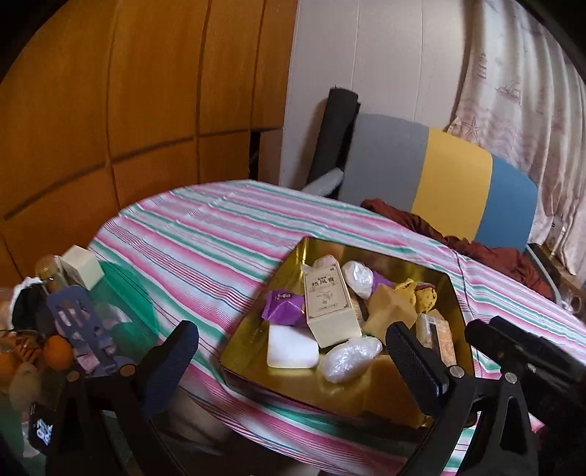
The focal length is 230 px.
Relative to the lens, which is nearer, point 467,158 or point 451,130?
point 467,158

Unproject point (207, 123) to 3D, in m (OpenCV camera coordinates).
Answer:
(-0.343, -0.539, 0.759)

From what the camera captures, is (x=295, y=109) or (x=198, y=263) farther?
(x=295, y=109)

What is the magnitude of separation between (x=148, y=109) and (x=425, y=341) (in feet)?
2.875

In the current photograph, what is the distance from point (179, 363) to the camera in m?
0.080

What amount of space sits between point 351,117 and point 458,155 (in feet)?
1.970

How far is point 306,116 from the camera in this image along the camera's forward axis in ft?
4.079

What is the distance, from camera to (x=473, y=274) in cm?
42.7

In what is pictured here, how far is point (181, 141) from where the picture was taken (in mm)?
685

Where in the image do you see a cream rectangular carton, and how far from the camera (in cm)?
[330, 306], 23.5 cm

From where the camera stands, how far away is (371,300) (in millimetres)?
288

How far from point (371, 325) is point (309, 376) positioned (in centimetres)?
9.6

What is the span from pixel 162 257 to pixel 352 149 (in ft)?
3.261

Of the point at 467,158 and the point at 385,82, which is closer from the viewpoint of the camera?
the point at 467,158

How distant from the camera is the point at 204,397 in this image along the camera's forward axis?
20.4 centimetres

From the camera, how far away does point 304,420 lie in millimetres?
184

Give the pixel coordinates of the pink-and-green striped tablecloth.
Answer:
[205, 227]

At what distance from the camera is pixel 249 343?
0.253 m

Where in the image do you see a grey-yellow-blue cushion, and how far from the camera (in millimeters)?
(451, 176), 822 millimeters

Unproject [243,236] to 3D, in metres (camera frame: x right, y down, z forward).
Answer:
(-0.102, -0.040, 0.468)
